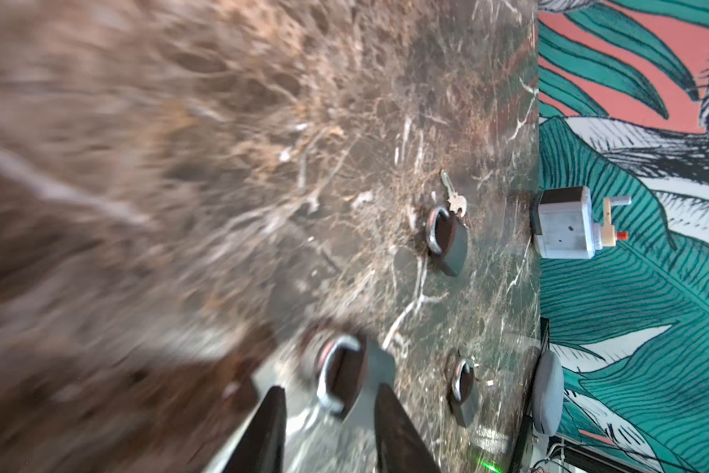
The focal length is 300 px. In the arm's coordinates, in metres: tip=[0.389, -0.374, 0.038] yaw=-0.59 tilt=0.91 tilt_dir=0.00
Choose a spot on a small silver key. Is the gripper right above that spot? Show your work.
Small silver key: at (456, 199)
Going straight down, the gripper lands at: (284, 381)
Error right in the image: about 0.147 m
Error up in the image: about 0.067 m
Image right, in the arm's axes = (cos(yaw), sin(yaw)) = (cos(-0.59), sin(-0.59)) = (0.831, -0.556)
Image up, in the arm's axes = (-sin(yaw), cos(yaw)) = (0.556, 0.831)
Move = error right * image right + error up * image up = 0.147 * (0.831, -0.556) + 0.067 * (0.556, 0.831) = (0.159, -0.026) m
Target = tip + move = (0.389, -0.374) + (0.159, -0.026) = (0.548, -0.400) m
Distance to move = sqrt(0.159^2 + (-0.026)^2) = 0.161 m
Lined up (within 0.02 m)? 0.161 >= 0.02, so no
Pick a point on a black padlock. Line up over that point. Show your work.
Black padlock: at (447, 234)
Going straight down, the gripper lands at: (284, 381)
Error right in the image: about 0.118 m
Error up in the image: about 0.045 m
Image right, in the arm's axes = (cos(yaw), sin(yaw)) = (cos(-0.59), sin(-0.59)) = (0.831, -0.556)
Image up, in the arm's axes = (-sin(yaw), cos(yaw)) = (0.556, 0.831)
Move = error right * image right + error up * image up = 0.118 * (0.831, -0.556) + 0.045 * (0.556, 0.831) = (0.123, -0.028) m
Target = tip + move = (0.389, -0.374) + (0.123, -0.028) = (0.512, -0.402) m
Distance to move = sqrt(0.123^2 + (-0.028)^2) = 0.126 m
Lined up before moving (within 0.02 m)? 0.126 >= 0.02, so no
